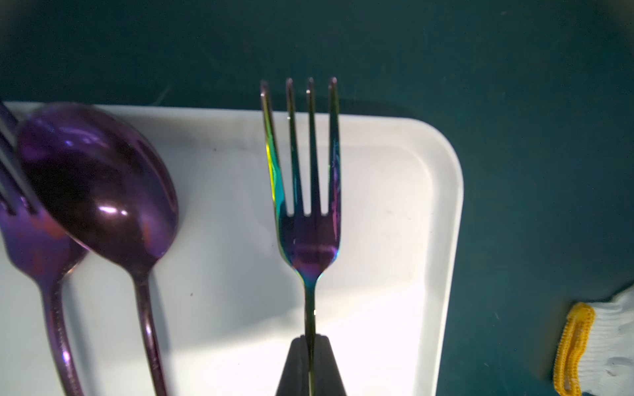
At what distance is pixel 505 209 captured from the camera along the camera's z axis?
0.459ft

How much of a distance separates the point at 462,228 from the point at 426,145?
0.193ft

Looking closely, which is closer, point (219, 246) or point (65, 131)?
point (65, 131)

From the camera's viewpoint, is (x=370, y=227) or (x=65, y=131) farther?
(x=370, y=227)

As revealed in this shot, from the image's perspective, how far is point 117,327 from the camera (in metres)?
0.095

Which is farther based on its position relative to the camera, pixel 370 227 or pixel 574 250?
pixel 574 250

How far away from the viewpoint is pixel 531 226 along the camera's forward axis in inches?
5.86

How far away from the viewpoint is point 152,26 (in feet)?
0.262

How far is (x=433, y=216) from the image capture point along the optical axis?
0.119 meters

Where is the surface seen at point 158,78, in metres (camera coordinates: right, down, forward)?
(-0.059, -0.042, 0.083)

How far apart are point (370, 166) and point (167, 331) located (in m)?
0.119

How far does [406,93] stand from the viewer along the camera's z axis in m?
0.108

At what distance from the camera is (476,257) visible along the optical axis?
0.142 metres

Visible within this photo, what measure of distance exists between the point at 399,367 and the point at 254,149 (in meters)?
0.153

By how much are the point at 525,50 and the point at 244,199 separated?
6.40 inches

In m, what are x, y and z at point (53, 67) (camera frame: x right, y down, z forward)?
(-0.090, -0.042, 0.075)

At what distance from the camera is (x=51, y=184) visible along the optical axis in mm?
64

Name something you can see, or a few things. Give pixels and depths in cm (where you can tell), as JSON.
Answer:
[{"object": "purple fork", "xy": [31, 233]}, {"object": "white tray", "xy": [425, 212], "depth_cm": 11.9}, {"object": "purple spoon", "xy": [99, 184], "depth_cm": 6.9}, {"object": "iridescent fork", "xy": [309, 239]}]
